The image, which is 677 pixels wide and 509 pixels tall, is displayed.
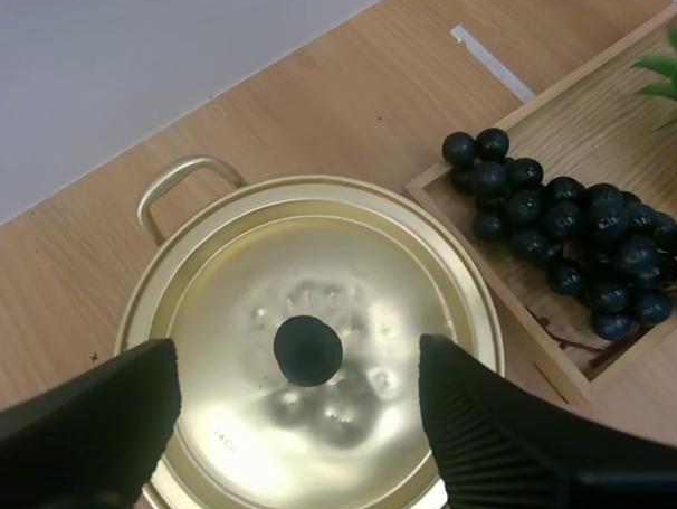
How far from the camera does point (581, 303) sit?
256 millimetres

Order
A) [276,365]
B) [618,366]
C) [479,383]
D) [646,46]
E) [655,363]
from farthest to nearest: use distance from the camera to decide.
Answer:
[646,46], [655,363], [618,366], [276,365], [479,383]

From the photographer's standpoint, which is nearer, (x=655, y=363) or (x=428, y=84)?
(x=655, y=363)

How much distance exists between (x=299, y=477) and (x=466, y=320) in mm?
98

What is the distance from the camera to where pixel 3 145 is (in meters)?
0.252

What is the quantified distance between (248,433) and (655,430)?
0.230 m

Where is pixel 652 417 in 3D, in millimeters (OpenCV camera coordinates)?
(183, 95, 247)

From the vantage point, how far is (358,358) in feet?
0.618

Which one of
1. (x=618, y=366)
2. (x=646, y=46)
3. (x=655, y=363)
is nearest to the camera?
(x=618, y=366)

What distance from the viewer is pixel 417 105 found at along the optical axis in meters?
0.317

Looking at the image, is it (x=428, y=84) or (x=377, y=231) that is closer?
(x=377, y=231)

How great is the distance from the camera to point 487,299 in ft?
0.648

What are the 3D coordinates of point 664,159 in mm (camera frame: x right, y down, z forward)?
(223, -65, 289)

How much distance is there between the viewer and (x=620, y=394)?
0.827 feet

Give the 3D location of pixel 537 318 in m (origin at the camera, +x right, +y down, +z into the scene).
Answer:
(0.120, 0.038, 0.258)

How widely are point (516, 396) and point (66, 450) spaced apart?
0.261ft

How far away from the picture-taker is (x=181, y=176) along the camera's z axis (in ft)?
0.671

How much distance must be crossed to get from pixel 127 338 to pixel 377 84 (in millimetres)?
243

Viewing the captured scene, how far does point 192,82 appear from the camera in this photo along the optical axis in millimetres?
301

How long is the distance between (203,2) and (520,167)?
21.1cm

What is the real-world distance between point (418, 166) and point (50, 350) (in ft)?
0.869

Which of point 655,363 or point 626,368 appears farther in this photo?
point 655,363

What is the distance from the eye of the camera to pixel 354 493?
179mm
